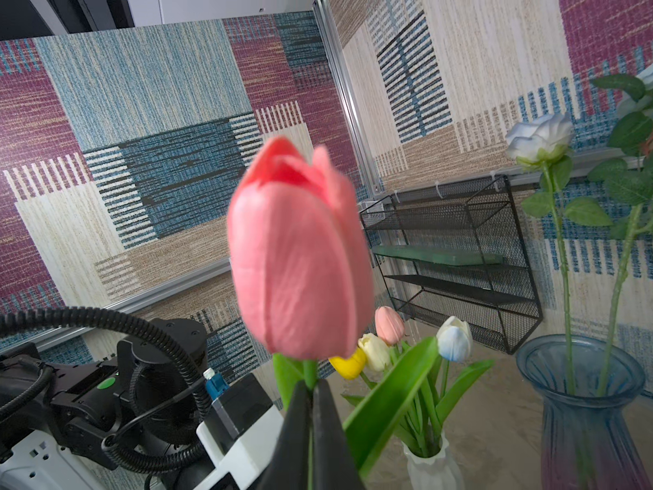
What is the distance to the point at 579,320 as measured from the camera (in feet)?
1.837

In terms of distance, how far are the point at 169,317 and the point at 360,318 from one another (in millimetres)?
713

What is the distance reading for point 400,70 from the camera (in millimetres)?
662

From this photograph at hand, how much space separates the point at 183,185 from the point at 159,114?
6.23 inches

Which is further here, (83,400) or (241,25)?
(241,25)

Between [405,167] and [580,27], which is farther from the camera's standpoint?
[405,167]

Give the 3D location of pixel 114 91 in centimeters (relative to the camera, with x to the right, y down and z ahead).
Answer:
(-47.3, -31.8, 58.0)

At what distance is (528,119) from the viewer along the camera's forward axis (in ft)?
1.627

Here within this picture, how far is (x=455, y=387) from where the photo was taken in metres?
0.315

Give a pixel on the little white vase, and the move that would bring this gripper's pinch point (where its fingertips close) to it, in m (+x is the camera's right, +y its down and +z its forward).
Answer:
(430, 466), offset (0.117, 0.175, 0.213)

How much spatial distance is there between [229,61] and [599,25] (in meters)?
0.707

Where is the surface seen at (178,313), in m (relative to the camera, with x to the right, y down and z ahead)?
(-0.369, 0.158, 0.664)

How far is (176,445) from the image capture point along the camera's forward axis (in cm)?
24.8

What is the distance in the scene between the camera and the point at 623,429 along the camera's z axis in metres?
0.304

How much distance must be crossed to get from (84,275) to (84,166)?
8.69 inches

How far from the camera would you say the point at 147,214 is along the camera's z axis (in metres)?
0.622

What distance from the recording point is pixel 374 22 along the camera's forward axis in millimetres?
668

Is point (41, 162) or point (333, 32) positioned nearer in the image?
point (41, 162)

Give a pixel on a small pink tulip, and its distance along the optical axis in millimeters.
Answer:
(389, 325), 323 millimeters
